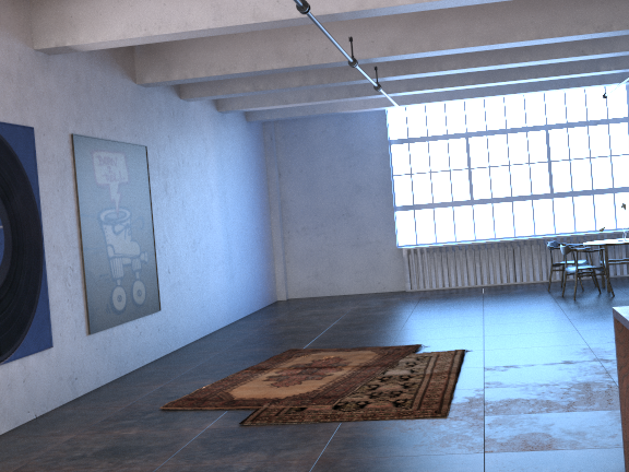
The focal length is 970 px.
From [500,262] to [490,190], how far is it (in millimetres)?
1431

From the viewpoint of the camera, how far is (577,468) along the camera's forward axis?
5.77m

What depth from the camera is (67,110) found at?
10.1 metres

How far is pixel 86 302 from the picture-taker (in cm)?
1014

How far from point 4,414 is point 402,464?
3.87m

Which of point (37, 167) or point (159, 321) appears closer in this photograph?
point (37, 167)

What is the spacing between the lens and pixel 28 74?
30.4 feet

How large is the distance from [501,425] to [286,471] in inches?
67.9

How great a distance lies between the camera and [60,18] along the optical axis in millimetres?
9346

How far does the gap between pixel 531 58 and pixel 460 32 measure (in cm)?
204

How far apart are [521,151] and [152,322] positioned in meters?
9.37

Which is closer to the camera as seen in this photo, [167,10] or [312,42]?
[167,10]

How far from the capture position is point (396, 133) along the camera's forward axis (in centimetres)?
1914

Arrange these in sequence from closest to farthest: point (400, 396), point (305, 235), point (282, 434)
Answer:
point (282, 434)
point (400, 396)
point (305, 235)

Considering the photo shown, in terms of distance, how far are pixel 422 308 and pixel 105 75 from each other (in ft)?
22.0

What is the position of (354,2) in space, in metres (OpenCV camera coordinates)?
(0.36, -2.14, 8.86)

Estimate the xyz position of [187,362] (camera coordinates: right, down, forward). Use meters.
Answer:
(-1.53, 1.52, 11.65)

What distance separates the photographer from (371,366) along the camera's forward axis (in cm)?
992

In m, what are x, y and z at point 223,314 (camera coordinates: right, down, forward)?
(-1.44, 1.24, 15.31)

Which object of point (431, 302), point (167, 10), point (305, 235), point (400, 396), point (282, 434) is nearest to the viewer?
point (282, 434)

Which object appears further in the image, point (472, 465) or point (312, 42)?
point (312, 42)

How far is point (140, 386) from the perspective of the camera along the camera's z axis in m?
10.1

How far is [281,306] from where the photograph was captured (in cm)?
1796
